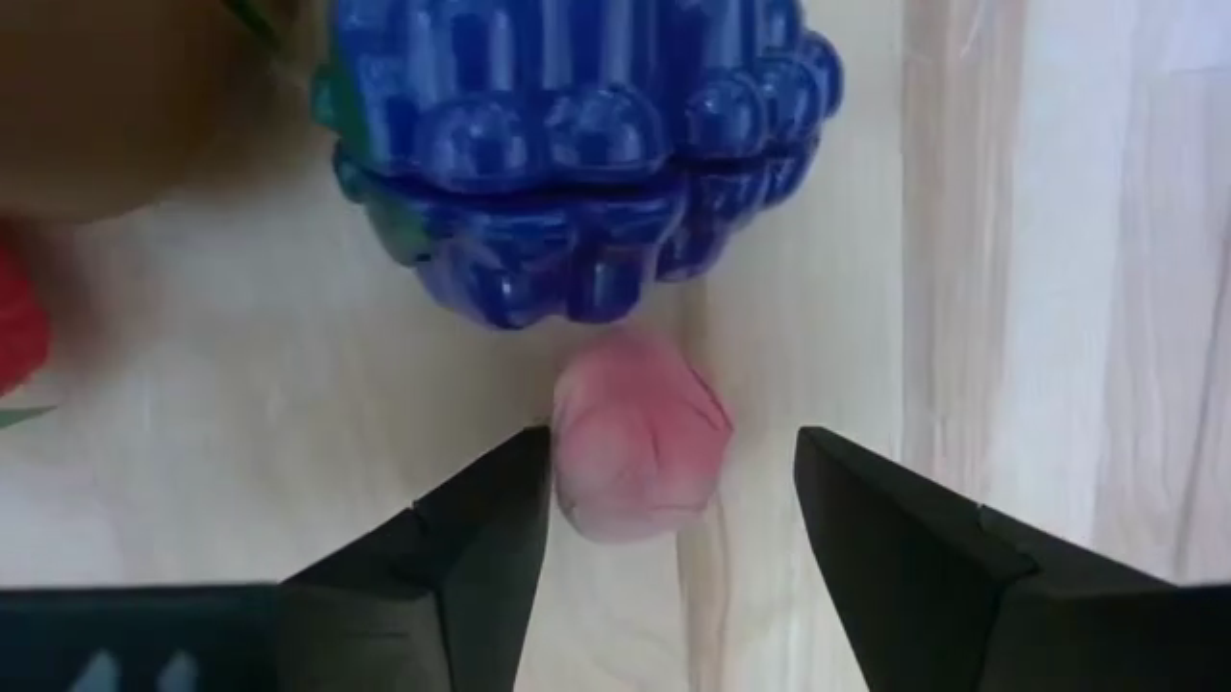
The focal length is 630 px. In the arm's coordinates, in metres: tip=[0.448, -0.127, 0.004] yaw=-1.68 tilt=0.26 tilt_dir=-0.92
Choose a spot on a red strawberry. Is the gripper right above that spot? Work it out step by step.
Red strawberry: at (24, 318)
Going straight down, the gripper lands at: (678, 460)
Gap right in the image ~ -0.090 m
Gap up in the image ~ 0.028 m
Image right, in the arm's axes = (cos(yaw), sin(yaw)) = (cos(-1.68), sin(-1.68)) = (-0.109, -0.994)
Image up, in the arm's axes = (-sin(yaw), cos(yaw)) = (0.994, -0.109)
Move = gap right * image right + gap up * image up = -0.090 * (-0.109, -0.994) + 0.028 * (0.994, -0.109) = (0.038, 0.086) m
Target = tip + move = (0.448, -0.127) + (0.038, 0.086) = (0.486, -0.041) m
Distance to move = sqrt(0.038**2 + 0.086**2) = 0.094 m
Lined up (within 0.02 m)? 0.094 >= 0.02, so no
